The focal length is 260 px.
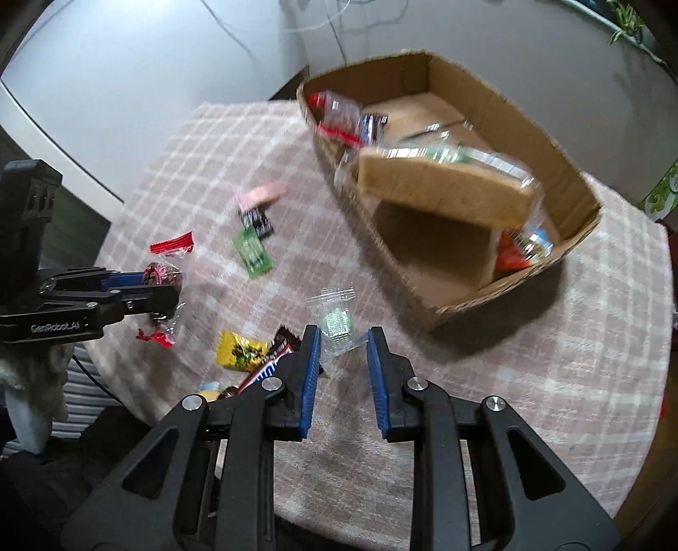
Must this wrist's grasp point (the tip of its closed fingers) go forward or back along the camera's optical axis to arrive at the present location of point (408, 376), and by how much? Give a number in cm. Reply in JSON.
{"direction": "back", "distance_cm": 4.5}

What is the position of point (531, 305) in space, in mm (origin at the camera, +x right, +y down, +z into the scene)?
(148, 29, 162)

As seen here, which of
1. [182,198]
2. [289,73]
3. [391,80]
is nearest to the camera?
[391,80]

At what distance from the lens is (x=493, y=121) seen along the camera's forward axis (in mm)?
193

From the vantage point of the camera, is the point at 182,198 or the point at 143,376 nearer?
the point at 143,376

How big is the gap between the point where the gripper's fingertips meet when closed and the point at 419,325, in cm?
7.3

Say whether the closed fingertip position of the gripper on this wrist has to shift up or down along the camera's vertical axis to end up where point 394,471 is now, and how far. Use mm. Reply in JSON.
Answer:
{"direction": "down", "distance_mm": 105}

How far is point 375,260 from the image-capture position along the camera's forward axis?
0.20 meters

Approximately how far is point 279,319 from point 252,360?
0.128 feet

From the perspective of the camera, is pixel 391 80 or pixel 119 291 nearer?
pixel 119 291

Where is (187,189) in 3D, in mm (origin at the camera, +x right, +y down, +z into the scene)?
(-196, -101, 283)

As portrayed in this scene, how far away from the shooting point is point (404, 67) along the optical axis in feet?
0.75

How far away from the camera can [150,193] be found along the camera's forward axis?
30.5 centimetres

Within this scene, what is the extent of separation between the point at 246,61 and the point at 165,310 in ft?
1.90

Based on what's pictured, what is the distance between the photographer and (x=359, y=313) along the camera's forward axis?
0.19 metres

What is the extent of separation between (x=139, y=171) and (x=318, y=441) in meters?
0.49

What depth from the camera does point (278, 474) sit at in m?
0.15

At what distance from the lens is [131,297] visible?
5.11 inches

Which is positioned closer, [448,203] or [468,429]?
[468,429]

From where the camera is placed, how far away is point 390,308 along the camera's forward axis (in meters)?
0.19

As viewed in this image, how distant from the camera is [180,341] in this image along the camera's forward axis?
0.674 feet

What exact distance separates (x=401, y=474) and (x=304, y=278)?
16.8cm

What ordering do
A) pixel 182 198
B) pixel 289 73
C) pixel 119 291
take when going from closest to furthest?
1. pixel 119 291
2. pixel 182 198
3. pixel 289 73

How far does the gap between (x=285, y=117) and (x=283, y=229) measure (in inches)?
6.83

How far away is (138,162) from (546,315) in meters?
0.59

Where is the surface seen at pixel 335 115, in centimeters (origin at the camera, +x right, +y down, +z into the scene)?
(-0.4, -12.3, 18.5)

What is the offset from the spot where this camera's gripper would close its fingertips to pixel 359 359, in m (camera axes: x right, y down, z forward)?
(0.012, 0.027, 0.046)
